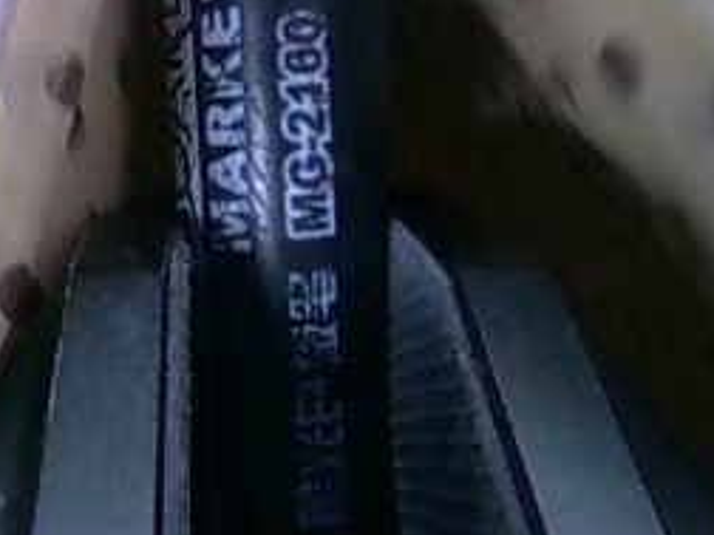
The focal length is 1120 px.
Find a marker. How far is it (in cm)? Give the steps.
Position in the image: (273, 15)
Endpoints: (178, 212), (387, 210)
Apparent size = √((387 − 178)² + (212 − 210)²) = 209 px
Physical size ≈ 1.6 cm
Distance = focal length × physical size / apparent size = 1120 × 1.6 / 209 = 8.6 cm
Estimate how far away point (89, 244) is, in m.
0.082
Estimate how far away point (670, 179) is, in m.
0.086
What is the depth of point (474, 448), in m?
0.065
